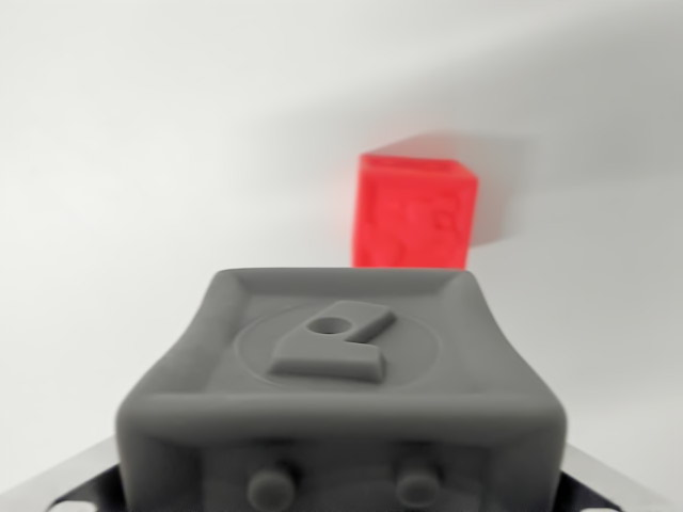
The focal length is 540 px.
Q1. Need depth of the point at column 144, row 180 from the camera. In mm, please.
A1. 297mm

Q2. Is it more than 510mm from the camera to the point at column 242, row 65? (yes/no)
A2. no

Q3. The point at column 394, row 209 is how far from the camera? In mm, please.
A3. 250mm

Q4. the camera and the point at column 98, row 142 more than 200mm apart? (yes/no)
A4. yes

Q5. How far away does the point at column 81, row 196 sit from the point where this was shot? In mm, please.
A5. 300mm

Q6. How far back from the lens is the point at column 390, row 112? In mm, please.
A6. 285mm

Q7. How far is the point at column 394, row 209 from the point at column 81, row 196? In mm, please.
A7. 176mm

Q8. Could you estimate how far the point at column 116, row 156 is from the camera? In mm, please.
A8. 293mm

